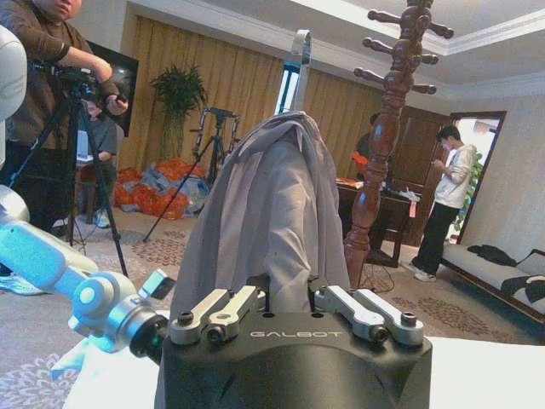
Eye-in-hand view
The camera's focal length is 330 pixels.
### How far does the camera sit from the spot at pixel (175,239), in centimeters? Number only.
311.2

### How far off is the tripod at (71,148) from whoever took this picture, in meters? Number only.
1.684

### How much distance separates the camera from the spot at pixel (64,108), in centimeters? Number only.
158.2

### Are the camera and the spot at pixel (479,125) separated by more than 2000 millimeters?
yes

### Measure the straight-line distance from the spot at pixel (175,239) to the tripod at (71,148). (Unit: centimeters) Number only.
155.3

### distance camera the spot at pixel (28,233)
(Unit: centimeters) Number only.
56.2

